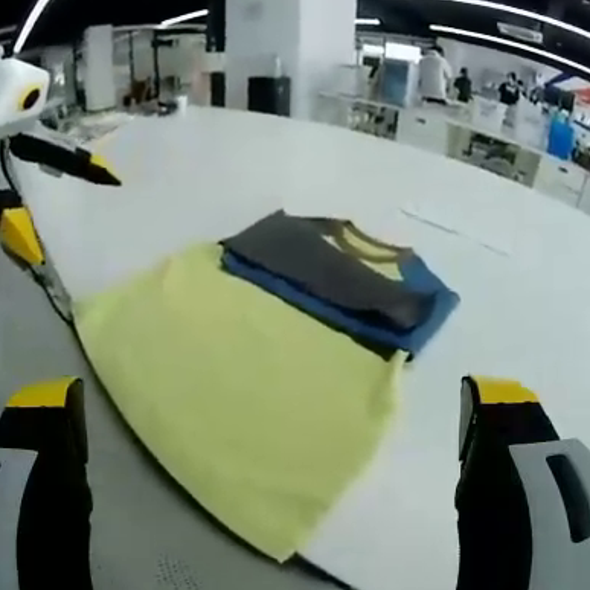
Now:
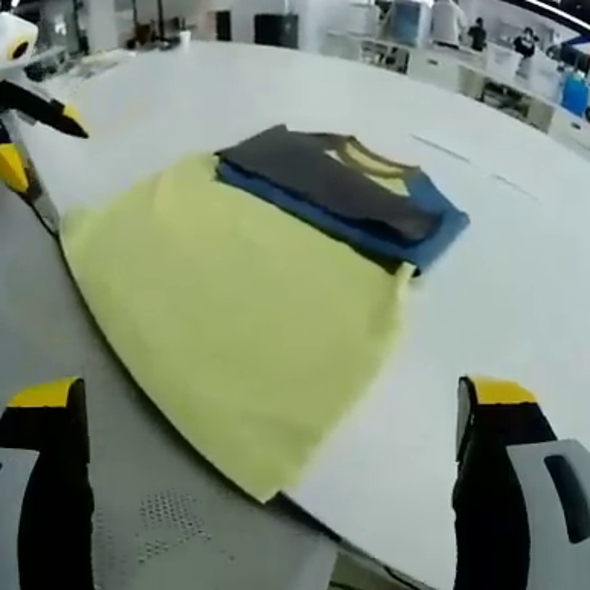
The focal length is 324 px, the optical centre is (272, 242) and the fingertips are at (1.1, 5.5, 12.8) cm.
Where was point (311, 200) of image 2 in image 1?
[312, 291]
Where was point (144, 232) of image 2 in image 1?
[156, 322]
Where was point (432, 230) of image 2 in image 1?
[424, 316]
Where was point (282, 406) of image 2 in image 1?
[293, 481]
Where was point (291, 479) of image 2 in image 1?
[304, 542]
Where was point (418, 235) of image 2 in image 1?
[411, 322]
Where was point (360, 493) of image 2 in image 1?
[365, 550]
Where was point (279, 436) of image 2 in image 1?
[290, 506]
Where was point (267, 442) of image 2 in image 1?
[279, 511]
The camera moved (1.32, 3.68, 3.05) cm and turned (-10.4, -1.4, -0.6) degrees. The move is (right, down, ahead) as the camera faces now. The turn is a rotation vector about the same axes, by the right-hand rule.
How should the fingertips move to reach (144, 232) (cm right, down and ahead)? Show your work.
Same point in image 1: (156, 322)
Lens distortion: too large to triangulate
Depth ~ 33.3 cm
Right of the camera ~ -14.0 cm
Down from the camera ~ -1.1 cm
Offset = (right, down, depth) - fingertips = (-14.0, -1.1, 33.3) - (1.1, 5.5, 12.8) = (-15.1, -6.6, 20.5) cm
Would closing now pinch that exact spot? no
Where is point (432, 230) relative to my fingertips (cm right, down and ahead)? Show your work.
Same point in image 1: (424, 316)
Lens distortion: too large to triangulate
Depth ~ 32.2 cm
Right of the camera ~ 17.4 cm
Down from the camera ~ -1.3 cm
Offset = (right, down, depth) - fingertips = (17.4, -1.3, 32.2) - (1.1, 5.5, 12.8) = (16.3, -6.8, 19.4) cm
Would closing now pinch that exact spot? no
